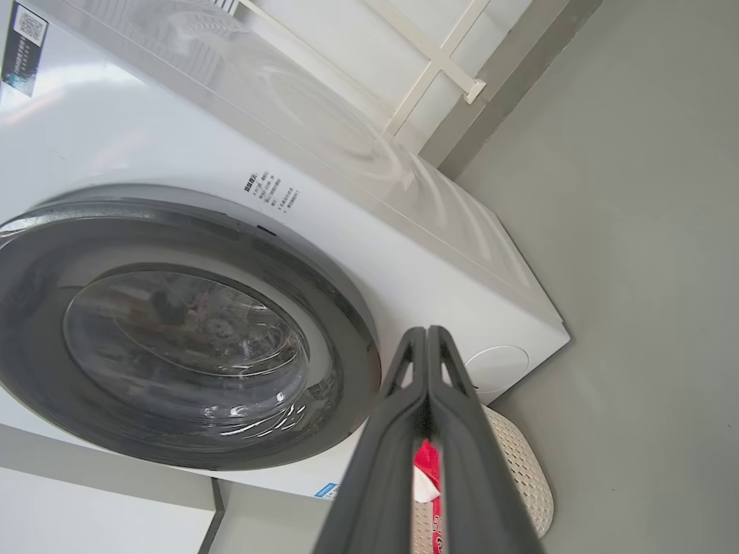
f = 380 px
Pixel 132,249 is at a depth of 39 cm.
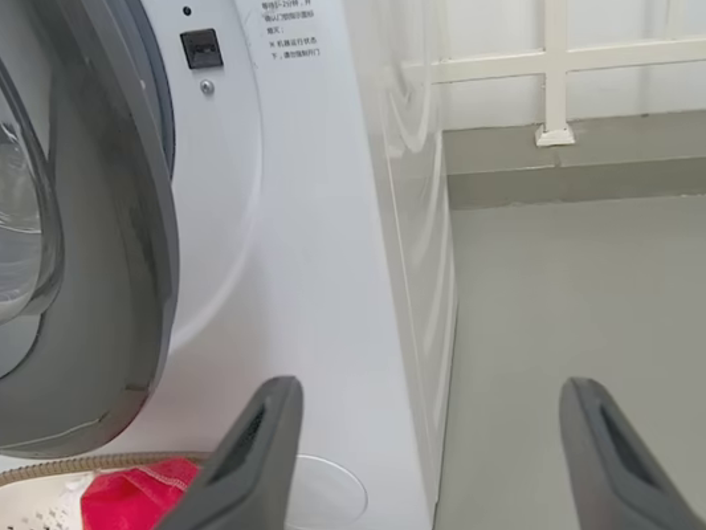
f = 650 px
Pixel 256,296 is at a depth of 49 cm.
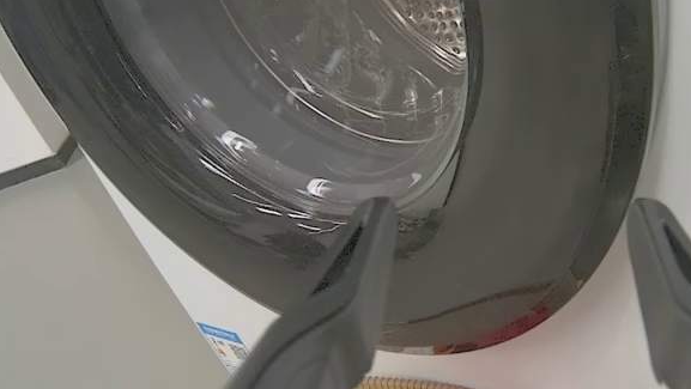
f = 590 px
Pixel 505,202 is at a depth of 30 cm.
